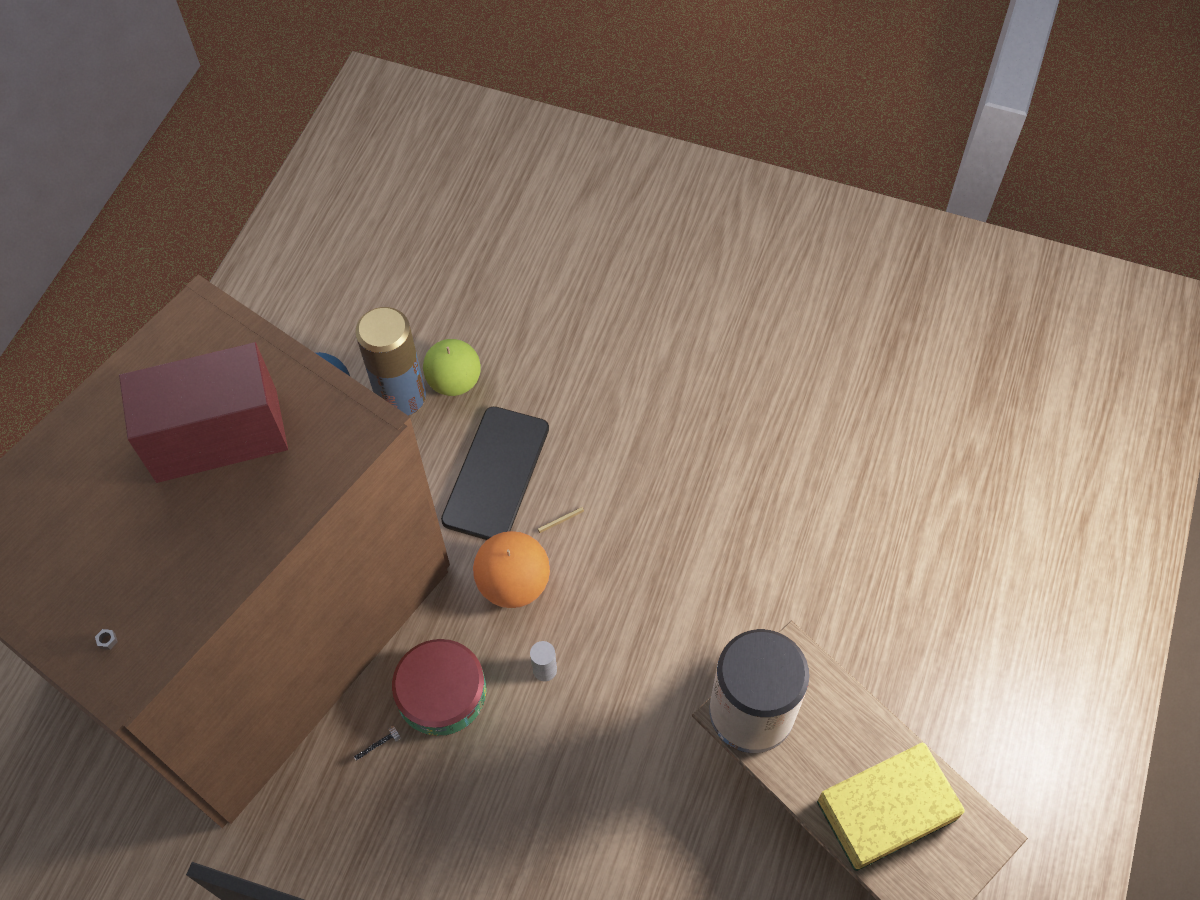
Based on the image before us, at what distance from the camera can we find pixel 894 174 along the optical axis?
2.69 metres

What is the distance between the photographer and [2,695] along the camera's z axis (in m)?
1.26

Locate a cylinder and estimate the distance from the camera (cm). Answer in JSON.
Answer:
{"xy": [543, 661], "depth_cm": 122.2}

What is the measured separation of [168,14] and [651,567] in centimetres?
192.4

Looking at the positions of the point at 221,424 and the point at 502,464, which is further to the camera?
the point at 502,464

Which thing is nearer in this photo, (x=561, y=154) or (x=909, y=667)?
(x=909, y=667)

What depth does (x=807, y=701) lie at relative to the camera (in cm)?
116.8

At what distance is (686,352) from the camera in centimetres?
143.7

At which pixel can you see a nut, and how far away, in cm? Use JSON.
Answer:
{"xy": [104, 634], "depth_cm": 97.4}

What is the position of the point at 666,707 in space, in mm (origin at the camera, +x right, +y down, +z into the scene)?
(62, 241, 1248)

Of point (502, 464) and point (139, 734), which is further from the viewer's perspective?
point (502, 464)

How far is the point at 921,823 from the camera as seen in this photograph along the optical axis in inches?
42.82

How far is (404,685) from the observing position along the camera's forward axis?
4.017 feet

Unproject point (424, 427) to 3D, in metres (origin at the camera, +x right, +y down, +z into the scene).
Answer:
(-0.184, -0.024, 1.396)

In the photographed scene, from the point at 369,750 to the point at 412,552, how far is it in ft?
0.61

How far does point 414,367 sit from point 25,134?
1.42 meters

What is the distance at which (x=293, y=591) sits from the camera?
41.32 inches

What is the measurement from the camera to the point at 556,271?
4.890 ft

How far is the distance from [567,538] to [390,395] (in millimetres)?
233
